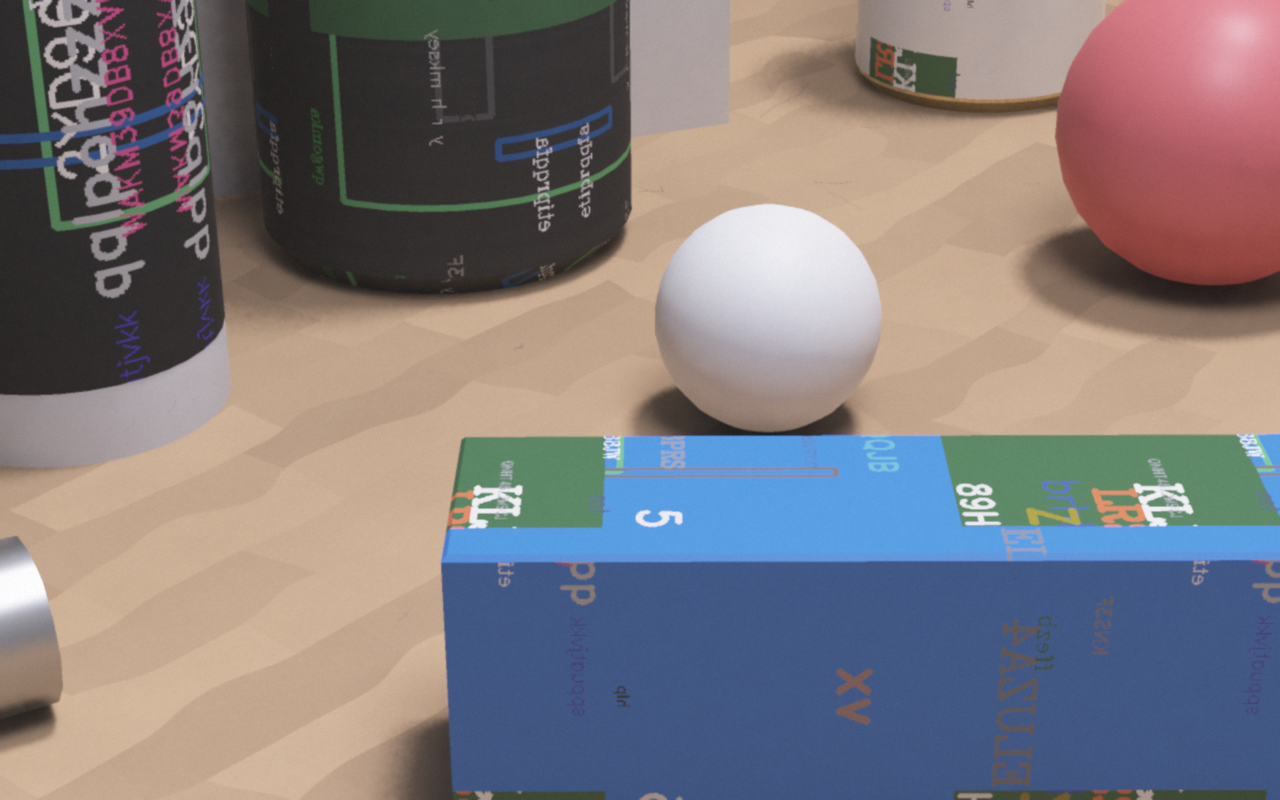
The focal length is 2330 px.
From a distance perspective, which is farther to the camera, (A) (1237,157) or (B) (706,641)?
(A) (1237,157)

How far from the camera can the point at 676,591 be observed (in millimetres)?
310

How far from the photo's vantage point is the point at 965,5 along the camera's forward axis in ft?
1.952

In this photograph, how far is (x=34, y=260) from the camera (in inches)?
16.39

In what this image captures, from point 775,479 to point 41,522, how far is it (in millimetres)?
154

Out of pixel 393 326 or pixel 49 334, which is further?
pixel 393 326

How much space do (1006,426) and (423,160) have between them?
0.134m

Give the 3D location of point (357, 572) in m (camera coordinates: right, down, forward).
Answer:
(-0.048, 0.030, 0.399)

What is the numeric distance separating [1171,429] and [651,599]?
169 millimetres

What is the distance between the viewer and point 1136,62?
0.476 metres

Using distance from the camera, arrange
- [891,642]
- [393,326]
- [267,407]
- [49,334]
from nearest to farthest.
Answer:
[891,642] < [49,334] < [267,407] < [393,326]

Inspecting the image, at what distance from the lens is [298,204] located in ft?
1.652

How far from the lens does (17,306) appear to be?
0.420 meters

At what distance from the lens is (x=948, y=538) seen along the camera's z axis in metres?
0.311

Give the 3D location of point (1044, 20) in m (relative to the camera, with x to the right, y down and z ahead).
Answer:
(0.104, -0.097, 0.598)

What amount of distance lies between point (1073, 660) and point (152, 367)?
0.643 feet

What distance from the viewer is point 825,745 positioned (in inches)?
12.62

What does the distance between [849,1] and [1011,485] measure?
40.1 centimetres

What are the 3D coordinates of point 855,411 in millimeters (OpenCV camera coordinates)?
(42, 2, 453)

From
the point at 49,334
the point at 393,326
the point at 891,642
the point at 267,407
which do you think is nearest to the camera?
the point at 891,642

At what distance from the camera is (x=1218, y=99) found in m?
0.466

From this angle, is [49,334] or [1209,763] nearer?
[1209,763]

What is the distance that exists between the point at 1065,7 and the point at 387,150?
0.668 feet
